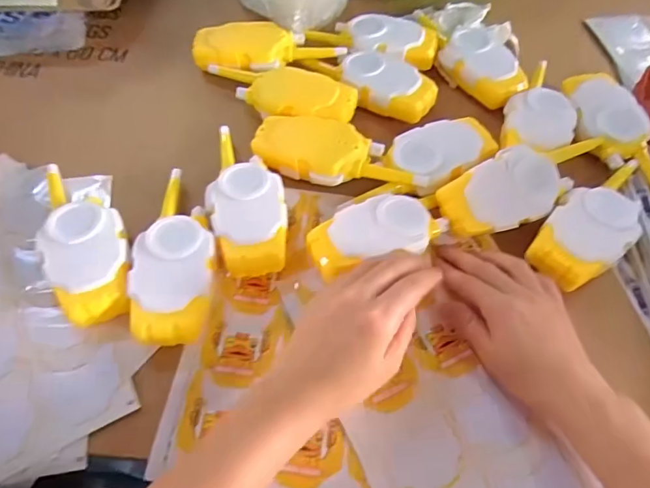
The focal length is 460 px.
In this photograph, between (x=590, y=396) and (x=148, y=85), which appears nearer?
(x=590, y=396)

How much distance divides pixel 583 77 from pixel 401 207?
27.8 cm

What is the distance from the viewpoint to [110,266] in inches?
14.30

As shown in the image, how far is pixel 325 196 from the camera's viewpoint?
435 millimetres

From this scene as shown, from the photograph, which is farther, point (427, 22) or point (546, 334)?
point (427, 22)

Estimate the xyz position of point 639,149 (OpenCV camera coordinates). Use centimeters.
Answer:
(31.0, -9.4, 45.7)

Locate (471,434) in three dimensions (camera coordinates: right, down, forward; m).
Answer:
(0.105, 0.137, 0.332)

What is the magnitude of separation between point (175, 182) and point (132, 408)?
7.80 inches

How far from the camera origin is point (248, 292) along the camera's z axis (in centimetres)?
38.6

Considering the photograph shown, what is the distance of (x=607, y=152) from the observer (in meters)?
0.459

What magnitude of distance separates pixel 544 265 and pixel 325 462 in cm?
23.5

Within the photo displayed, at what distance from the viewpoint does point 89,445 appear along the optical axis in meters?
0.324

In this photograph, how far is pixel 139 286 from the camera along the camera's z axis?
353 millimetres

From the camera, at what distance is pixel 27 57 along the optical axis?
1.790 feet

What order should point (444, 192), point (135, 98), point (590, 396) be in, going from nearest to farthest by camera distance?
1. point (590, 396)
2. point (444, 192)
3. point (135, 98)

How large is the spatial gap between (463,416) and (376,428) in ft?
0.211

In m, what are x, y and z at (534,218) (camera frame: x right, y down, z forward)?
(0.185, -0.023, 0.408)

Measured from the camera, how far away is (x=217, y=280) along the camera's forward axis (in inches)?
14.67

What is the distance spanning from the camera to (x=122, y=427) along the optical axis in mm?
333

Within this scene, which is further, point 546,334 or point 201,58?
point 201,58

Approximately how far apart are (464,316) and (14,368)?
349mm

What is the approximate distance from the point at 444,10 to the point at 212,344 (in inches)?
19.55

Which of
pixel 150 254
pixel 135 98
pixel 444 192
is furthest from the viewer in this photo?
pixel 135 98
